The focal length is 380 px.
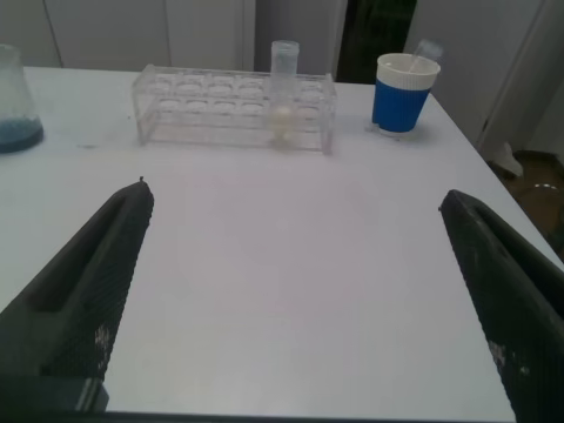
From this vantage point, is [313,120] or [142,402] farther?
[313,120]

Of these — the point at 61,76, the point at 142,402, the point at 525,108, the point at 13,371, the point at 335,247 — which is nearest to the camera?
the point at 13,371

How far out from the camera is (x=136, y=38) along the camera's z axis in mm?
1284

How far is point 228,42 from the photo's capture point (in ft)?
3.85

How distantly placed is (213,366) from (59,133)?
38.4cm

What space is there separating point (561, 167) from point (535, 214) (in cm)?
46.6

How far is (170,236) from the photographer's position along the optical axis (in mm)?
346

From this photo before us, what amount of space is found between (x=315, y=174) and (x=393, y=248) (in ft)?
0.43

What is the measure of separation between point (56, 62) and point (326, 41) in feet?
3.13

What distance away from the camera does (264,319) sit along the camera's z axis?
28.7 centimetres

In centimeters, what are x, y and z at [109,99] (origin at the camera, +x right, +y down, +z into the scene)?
(-25.8, -16.8, 56.0)

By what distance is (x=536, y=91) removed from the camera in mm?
1604

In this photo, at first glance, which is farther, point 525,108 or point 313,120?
point 525,108

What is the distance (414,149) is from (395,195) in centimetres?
11.4

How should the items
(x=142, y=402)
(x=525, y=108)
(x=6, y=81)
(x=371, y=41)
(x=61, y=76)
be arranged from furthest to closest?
(x=371, y=41) → (x=525, y=108) → (x=61, y=76) → (x=6, y=81) → (x=142, y=402)

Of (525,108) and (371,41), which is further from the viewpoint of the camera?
(371,41)

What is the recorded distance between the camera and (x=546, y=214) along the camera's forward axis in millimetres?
1531

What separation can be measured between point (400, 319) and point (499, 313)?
0.21m

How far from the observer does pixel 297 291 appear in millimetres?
309

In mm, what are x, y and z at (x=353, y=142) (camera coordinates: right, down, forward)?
(92, -90, 505)

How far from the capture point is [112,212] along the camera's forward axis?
10.5cm

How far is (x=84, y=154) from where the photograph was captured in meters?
0.44

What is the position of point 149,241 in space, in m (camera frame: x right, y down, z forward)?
(-0.119, 0.027, 0.338)
